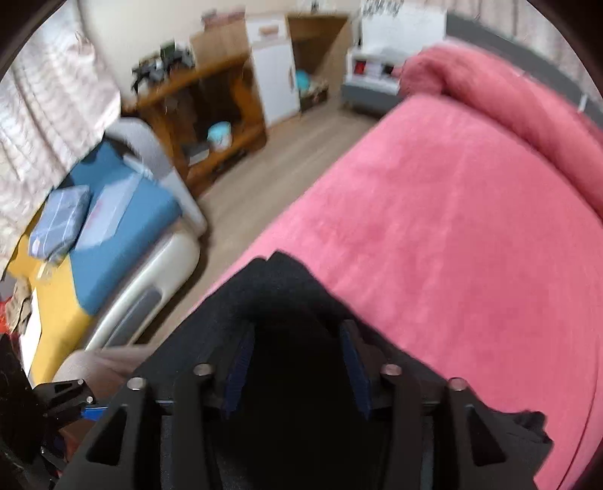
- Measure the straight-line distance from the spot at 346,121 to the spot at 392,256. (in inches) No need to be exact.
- I'd say 55 inches.
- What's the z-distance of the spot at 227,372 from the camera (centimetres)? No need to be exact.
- Roughly 7 centimetres.
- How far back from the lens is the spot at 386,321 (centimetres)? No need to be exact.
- That's 17 centimetres.
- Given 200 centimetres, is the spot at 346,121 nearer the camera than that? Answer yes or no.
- yes
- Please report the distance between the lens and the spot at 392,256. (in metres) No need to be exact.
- Its depth is about 0.21 metres.
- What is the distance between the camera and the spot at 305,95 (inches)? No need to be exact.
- About 49 inches from the camera.
